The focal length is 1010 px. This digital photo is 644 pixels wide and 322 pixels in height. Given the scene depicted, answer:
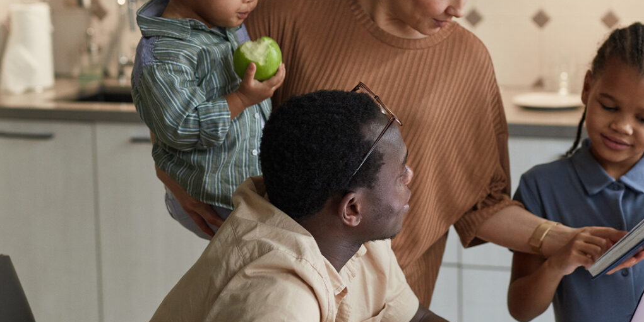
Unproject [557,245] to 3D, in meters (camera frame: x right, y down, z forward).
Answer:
(0.37, 0.13, 1.60)

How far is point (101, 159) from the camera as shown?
2.91 m

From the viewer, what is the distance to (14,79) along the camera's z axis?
3.21 metres

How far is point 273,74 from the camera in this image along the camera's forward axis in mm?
1595

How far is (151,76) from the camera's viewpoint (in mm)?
1612

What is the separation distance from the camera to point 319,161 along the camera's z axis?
1.16m

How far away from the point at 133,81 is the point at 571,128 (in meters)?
1.28

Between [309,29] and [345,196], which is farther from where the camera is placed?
[309,29]

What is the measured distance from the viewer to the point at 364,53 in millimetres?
1656

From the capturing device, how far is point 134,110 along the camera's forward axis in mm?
2786

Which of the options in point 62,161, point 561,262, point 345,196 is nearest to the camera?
point 345,196

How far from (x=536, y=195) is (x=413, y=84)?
0.29 meters

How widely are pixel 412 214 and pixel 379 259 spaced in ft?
0.92

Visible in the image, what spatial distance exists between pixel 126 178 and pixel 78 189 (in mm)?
159

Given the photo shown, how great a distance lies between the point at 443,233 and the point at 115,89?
1.76 metres

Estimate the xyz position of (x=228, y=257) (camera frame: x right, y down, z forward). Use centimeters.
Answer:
(-11, 11, 117)

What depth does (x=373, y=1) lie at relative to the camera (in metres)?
1.67

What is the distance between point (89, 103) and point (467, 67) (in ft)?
5.40

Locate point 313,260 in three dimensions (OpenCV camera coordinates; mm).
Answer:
(-10, 114, 1165)

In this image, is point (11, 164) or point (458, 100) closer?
point (458, 100)

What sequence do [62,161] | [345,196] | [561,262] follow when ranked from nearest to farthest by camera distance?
[345,196] → [561,262] → [62,161]

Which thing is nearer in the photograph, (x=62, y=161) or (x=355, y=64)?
(x=355, y=64)

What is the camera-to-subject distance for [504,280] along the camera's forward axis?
2731 millimetres
